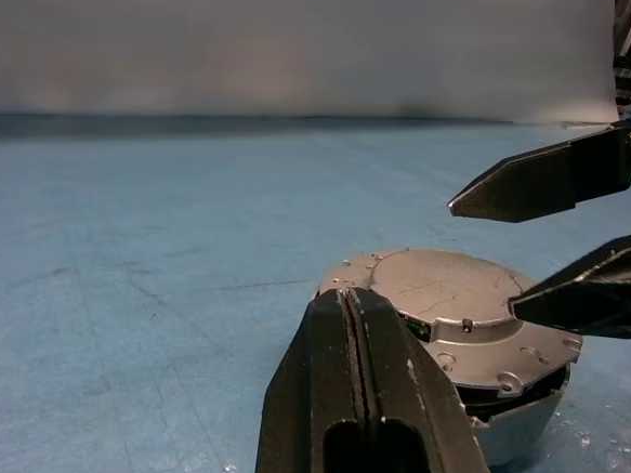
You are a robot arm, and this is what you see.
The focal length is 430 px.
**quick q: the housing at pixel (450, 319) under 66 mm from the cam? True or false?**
False.

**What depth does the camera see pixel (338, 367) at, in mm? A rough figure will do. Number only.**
69

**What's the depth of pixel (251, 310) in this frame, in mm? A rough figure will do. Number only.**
205

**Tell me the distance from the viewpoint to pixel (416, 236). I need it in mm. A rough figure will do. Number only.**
307

